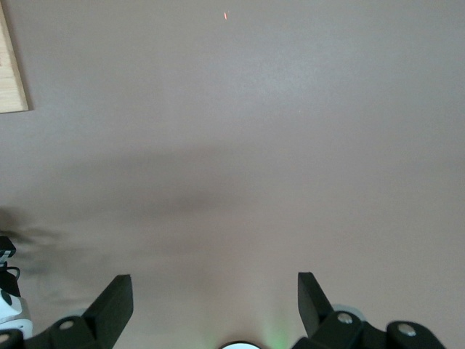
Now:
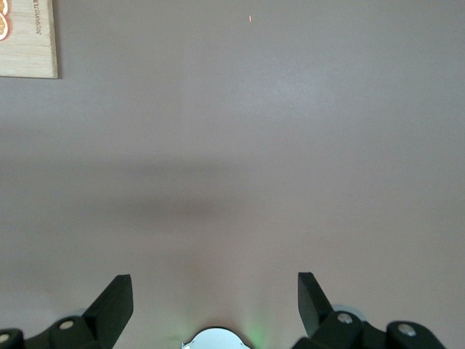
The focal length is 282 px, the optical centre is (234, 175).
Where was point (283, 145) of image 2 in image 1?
[280, 146]
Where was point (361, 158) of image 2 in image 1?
[364, 149]
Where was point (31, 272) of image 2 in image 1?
[37, 313]
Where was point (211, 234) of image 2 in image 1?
[217, 249]
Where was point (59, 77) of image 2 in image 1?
[29, 108]
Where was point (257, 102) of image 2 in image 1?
[245, 104]
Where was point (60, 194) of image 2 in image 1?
[53, 230]
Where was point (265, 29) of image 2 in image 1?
[243, 25]
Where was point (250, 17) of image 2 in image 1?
[225, 14]
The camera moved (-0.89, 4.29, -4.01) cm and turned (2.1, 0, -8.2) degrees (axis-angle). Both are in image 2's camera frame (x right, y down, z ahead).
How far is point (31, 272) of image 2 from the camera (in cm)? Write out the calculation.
Same point in image 1: (37, 313)
Lens distortion: small
With the camera's turn undone = (37, 313) rotated by (-2.1, 0, 8.2) degrees = (15, 296)
Disparity in y = 296 - 272 = 24 px
Pixels from centre = 296 - 175 = 121 px
Depth = (focal length * move down - pixels from centre * move ahead) / disparity = (282 * 4.29 - 121 * (-4.01)) / 24 = (1209.78 - (-485.21)) / 24 = 1694.99 / 24 = 70.6 cm
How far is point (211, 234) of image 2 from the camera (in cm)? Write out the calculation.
Same point in image 1: (217, 249)
Lens distortion: small
With the camera's turn undone = (217, 249) rotated by (-2.1, 0, 8.2) degrees = (206, 257)
Disparity in y = 257 - 234 = 23 px
Pixels from centre = 257 - 175 = 82 px
Depth = (focal length * move down - pixels from centre * move ahead) / disparity = (282 * 4.29 - 82 * (-4.01)) / 23 = (1209.78 - (-328.82)) / 23 = 1538.6 / 23 = 66.9 cm
